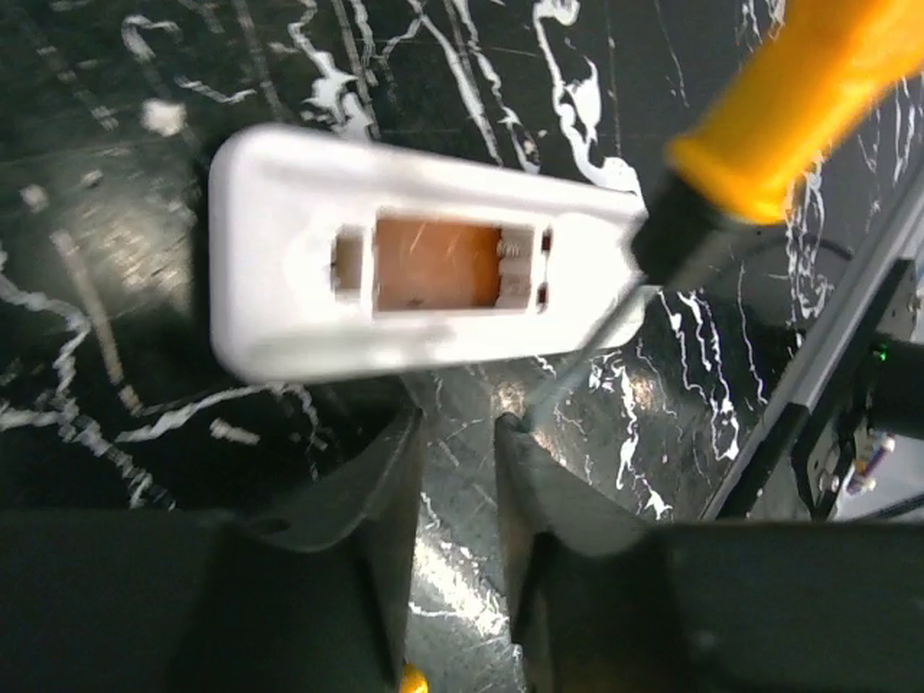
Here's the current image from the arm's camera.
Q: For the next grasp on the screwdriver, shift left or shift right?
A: right
